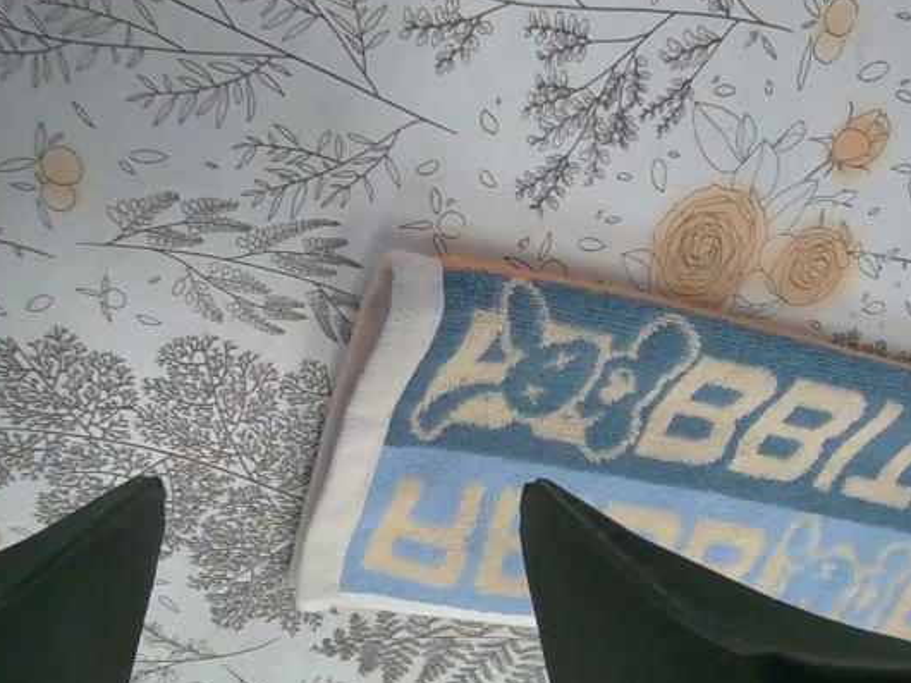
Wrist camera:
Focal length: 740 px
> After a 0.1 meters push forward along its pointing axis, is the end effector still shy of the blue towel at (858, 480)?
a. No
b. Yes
a
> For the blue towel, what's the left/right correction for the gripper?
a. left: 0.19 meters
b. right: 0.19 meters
b
